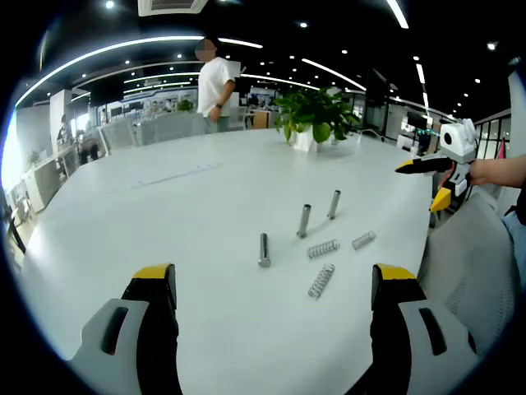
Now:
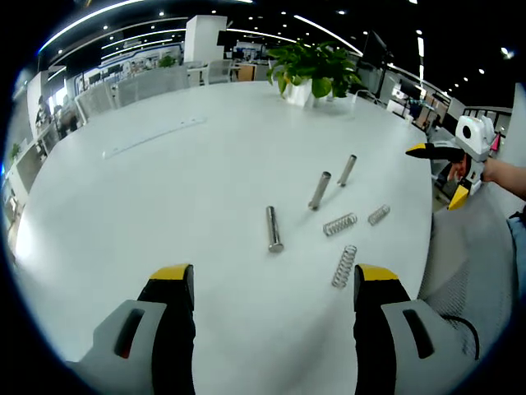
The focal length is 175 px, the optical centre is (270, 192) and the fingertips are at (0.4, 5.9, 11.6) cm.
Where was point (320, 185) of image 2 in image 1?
[303, 216]
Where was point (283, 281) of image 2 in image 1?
[267, 290]
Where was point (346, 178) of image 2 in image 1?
[334, 212]
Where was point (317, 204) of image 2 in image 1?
[304, 233]
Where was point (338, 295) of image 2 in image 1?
[314, 303]
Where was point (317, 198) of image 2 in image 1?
[303, 227]
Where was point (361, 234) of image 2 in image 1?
[343, 257]
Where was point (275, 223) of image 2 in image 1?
[266, 246]
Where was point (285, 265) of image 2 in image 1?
[271, 279]
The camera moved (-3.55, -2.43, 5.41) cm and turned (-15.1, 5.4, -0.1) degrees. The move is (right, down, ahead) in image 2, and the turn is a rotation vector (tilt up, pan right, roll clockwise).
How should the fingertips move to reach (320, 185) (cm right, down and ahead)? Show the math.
Same point in image 1: (303, 216)
Lens distortion: small
Without the rotation = (303, 216) rotated by (15.1, -5.4, 0.1) degrees = (286, 170)
Shift in x = 286 − 320 = -34 px
Pixels from centre = 286 − 270 = 16 px
Depth = (focal length × move right − pixels from centre × move ahead) ÷ shift = (175 × (-3.55) − 16 × 5.41) ÷ (-34) = (-621.25 − 86.56) ÷ (-34) = -707.81 ÷ (-34) = 20.8 cm
Right of the camera ≈ 6.1 cm
Down from the camera ≈ -0.8 cm
Offset = (right, down, depth) − fingertips = (6.1, -0.8, 20.8) − (0.4, 5.9, 11.6) = (5.7, -6.7, 9.2) cm
Between the fingers? no
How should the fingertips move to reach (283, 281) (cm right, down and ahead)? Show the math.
Same point in image 1: (267, 290)
Lens distortion: large, but it mostly cancels out here
Without the rotation = (267, 290) rotated by (15.1, -5.4, 0.1) degrees = (251, 236)
Shift in y = 236 − 281 = -45 px
Pixels from centre = 236 − 192 = 44 px
Depth = (focal length × move down − pixels from centre × move ahead) ÷ shift = (175 × (-2.43) − 44 × 5.41) ÷ (-45) = (-425.25 − 238.04) ÷ (-45) = -663.29 ÷ (-45) = 14.7 cm
Right of the camera ≈ 1.2 cm
Down from the camera ≈ 8.4 cm
Offset = (right, down, depth) − fingertips = (1.2, 8.4, 14.7) − (0.4, 5.9, 11.6) = (0.8, 2.5, 3.1) cm
Between the fingers? no
